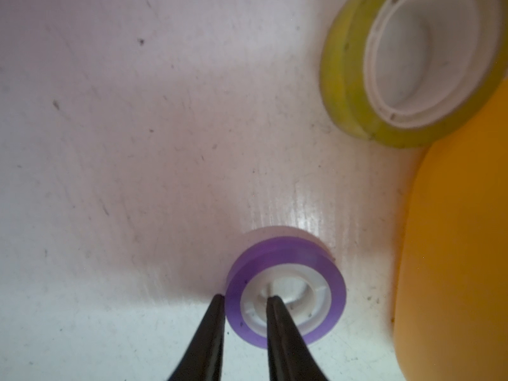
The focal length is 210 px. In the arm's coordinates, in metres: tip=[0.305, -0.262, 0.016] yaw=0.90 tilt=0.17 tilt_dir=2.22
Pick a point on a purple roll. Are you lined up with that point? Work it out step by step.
Purple roll: pixel (289, 258)
Going straight down, the gripper lands at: (244, 308)
Gap right in the picture ≈ 0.018 m
Gap up in the picture ≈ 0.024 m
Picture right, in the arm's axes = (cos(yaw), sin(yaw)) = (cos(0.90), sin(0.90)) = (0.622, 0.783)
Picture up, in the arm's axes = (-sin(yaw), cos(yaw)) = (-0.783, 0.622)
Move = gap right × picture right + gap up × picture up = 0.018 × (0.622, 0.783) + 0.024 × (-0.783, 0.622) = (-0.008, 0.029) m
Target = tip + move = (0.305, -0.262) + (-0.008, 0.029) = (0.297, -0.233) m
Distance to move = √((-0.008)² + 0.029²) = 0.030 m
Lined up (within 0.02 m)? 0.030 ≥ 0.02, so no
